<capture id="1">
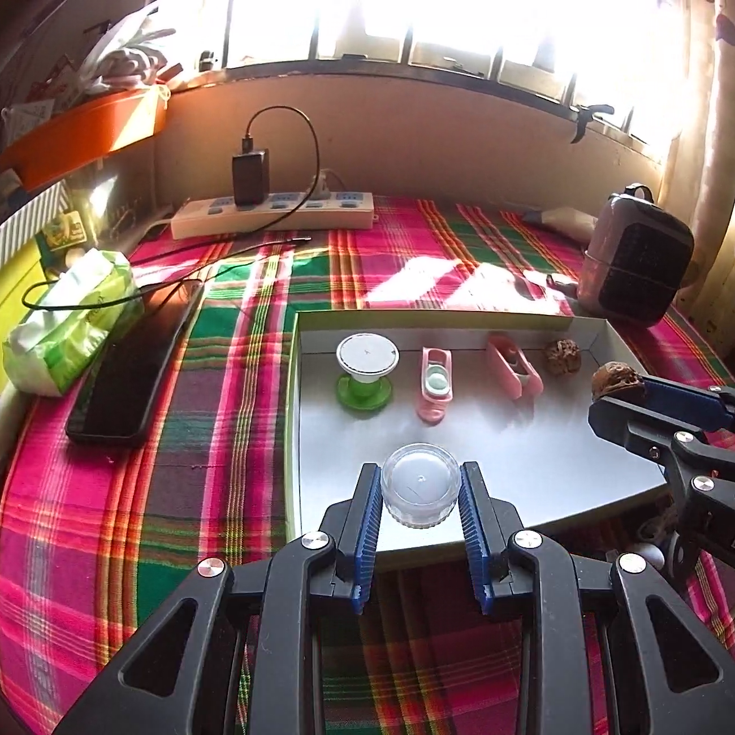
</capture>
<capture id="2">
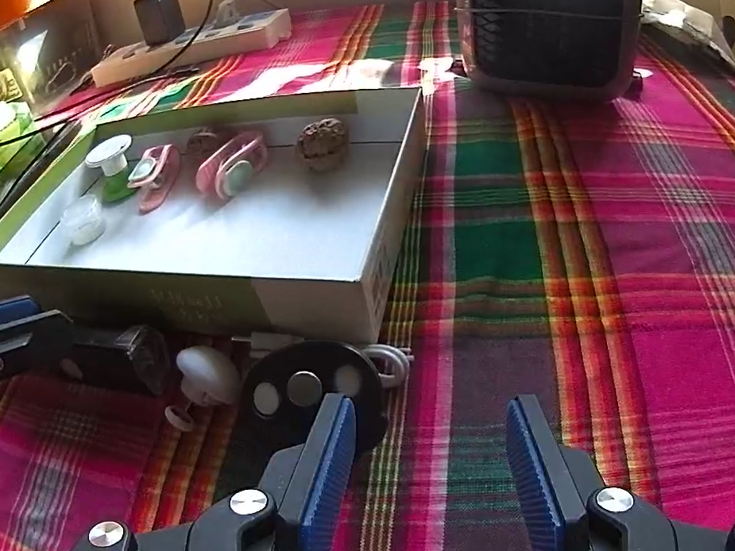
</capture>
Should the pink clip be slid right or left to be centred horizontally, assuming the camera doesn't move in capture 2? right
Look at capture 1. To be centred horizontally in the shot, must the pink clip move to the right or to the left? left
